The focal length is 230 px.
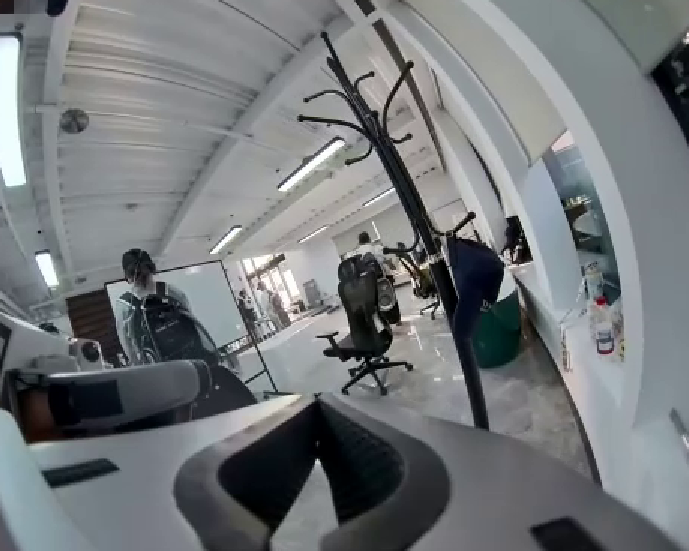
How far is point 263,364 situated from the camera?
233.0 centimetres

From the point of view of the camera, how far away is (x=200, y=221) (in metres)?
3.482

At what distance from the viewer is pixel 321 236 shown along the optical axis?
427.1cm

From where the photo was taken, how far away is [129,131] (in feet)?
4.324

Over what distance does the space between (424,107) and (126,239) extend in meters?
4.979

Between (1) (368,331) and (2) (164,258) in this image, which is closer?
(1) (368,331)

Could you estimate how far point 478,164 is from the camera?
2.461 m

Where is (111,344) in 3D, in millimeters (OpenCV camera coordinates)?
(-4586, 1361, 3022)

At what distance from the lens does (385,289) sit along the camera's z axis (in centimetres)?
206.9

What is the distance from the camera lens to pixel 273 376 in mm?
2375

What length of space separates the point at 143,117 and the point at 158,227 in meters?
2.288

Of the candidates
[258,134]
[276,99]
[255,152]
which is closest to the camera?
[276,99]

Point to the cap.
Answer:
(475, 275)

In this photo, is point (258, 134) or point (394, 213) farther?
point (394, 213)

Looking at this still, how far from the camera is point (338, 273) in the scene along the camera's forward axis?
1.825 metres

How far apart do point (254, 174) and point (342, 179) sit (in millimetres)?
1652

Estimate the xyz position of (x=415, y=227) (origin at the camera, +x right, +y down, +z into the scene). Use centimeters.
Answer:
(20.7, -14.0, 65.4)

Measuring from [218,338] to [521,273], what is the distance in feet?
10.003
